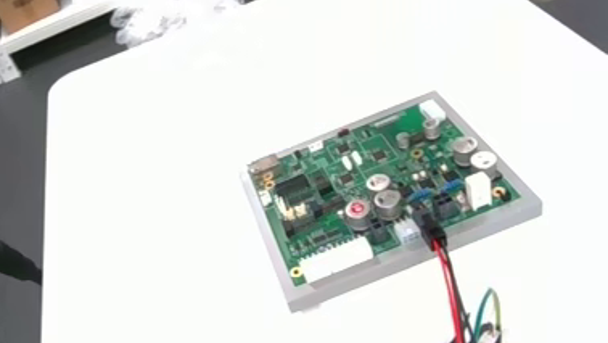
Give me the width of the board, please. Answer in cm. Digits only. Answer: 19.2
